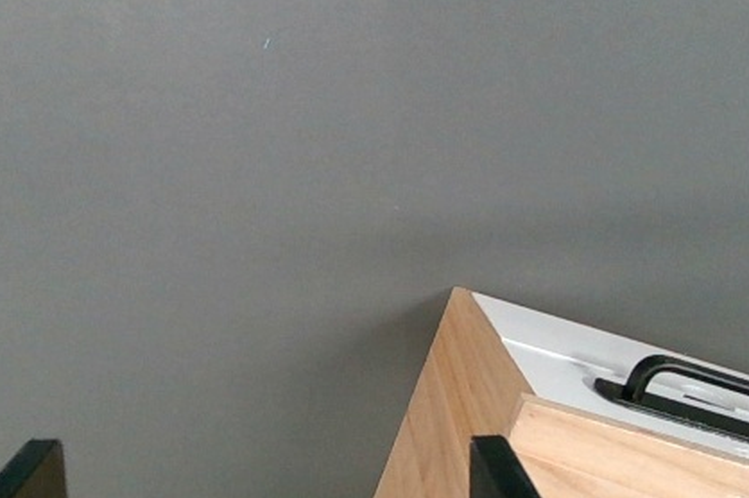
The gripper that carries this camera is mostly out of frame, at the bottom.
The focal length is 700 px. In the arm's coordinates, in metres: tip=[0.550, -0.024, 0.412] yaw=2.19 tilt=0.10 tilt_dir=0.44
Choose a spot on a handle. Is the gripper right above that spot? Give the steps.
Handle: pixel (742, 384)
Where the gripper would land: (310, 200)
Offset right in the picture: about 0.279 m
Offset up in the picture: about -0.099 m
Picture right, in the arm's axes = (cos(yaw), sin(yaw)) = (cos(2.19), sin(2.19)) = (-0.580, 0.814)
Picture up, in the arm's axes = (-sin(yaw), cos(yaw)) = (-0.814, -0.580)
Move = offset right * picture right + offset up * picture up = 0.279 * (-0.580, 0.814) + (-0.099) * (-0.814, -0.580) = (-0.081, 0.285) m
Goal = tip + move = (0.550, -0.024) + (-0.081, 0.285) = (0.469, 0.261) m
Distance to move = sqrt((-0.081)^2 + 0.285^2) = 0.296 m
Lined up (within 0.02 m)? 0.296 >= 0.02, so no
